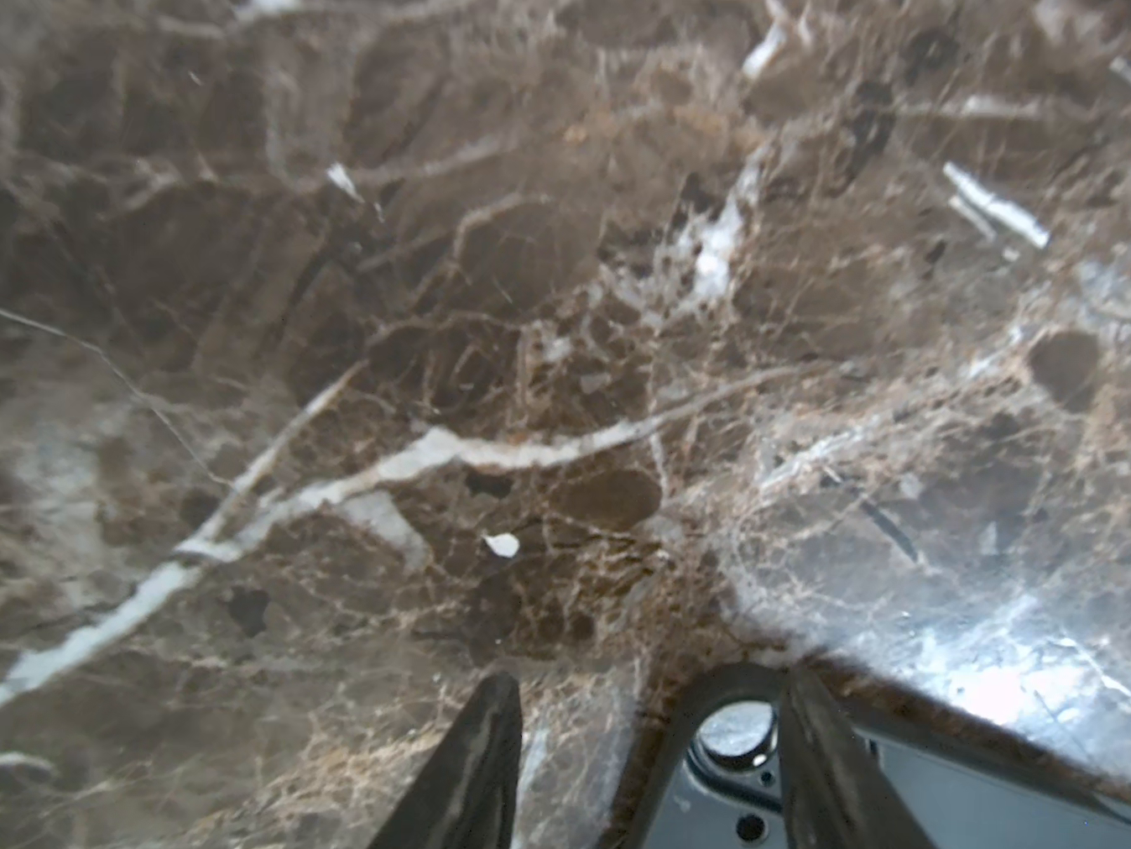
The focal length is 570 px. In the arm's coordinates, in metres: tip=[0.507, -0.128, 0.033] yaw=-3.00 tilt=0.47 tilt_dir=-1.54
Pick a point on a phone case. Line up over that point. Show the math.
Phone case: at (984, 822)
Going straight down, the gripper lands at: (637, 650)
Gap right in the picture ≈ 0.072 m
Gap up in the picture ≈ -0.035 m
Picture right, in the arm's axes = (cos(yaw), sin(yaw)) = (cos(-3.00), sin(-3.00)) = (-0.990, -0.141)
Picture up, in the arm's axes = (-sin(yaw), cos(yaw)) = (0.141, -0.990)
Move = gap right · picture right + gap up · picture up = 0.072 · (-0.990, -0.141) + (-0.035) · (0.141, -0.990) = (-0.076, 0.024) m
New position = tip + move = (0.507, -0.128) + (-0.076, 0.024) = (0.431, -0.104) m
Distance to move = √((-0.076)² + 0.024²) = 0.080 m
Lined up already (within 0.02 m)? 0.080 ≥ 0.02, so no
